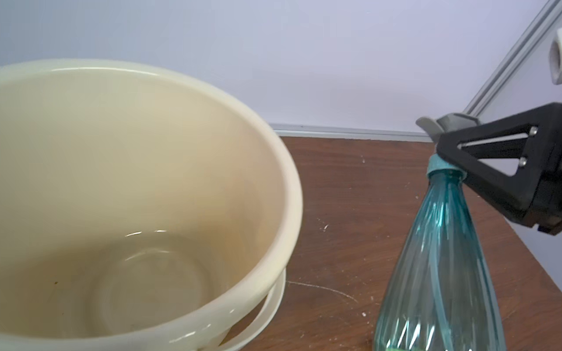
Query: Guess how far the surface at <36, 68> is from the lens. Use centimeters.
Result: 22.3cm
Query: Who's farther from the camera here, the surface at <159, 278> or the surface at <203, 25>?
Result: the surface at <203, 25>
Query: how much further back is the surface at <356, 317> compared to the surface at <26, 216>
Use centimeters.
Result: 10.4cm
